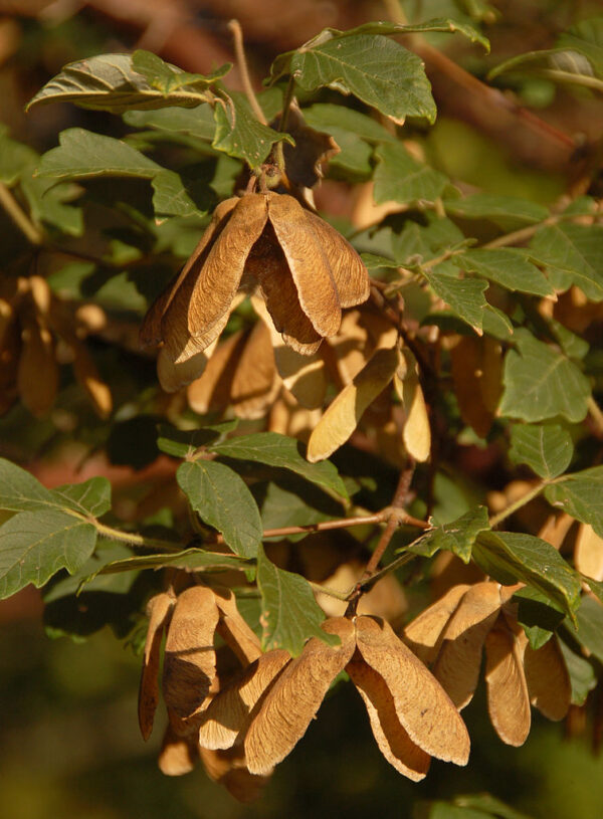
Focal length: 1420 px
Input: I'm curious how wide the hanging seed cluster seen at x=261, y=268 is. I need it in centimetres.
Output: 4.3 cm.
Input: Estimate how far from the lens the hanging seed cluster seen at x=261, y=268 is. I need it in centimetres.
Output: 27.5 cm.
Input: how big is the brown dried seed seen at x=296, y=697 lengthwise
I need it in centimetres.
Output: 3.3 cm.
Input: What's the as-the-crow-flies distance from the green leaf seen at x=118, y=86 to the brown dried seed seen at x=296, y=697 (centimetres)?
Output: 12.4 cm.
